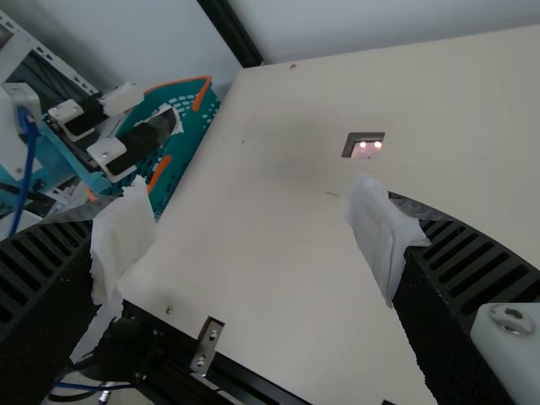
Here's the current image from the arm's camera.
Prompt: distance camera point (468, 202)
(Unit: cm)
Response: 41.8 cm, roughly.

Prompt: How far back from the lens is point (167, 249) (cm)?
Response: Roughly 65.5 cm.

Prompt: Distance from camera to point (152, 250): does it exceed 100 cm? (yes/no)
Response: no

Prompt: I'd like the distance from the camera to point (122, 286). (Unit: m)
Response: I'd estimate 0.672 m.

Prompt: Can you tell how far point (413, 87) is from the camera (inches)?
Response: The depth is 21.3 in.

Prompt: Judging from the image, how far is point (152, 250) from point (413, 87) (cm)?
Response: Roughly 57.4 cm in a straight line.

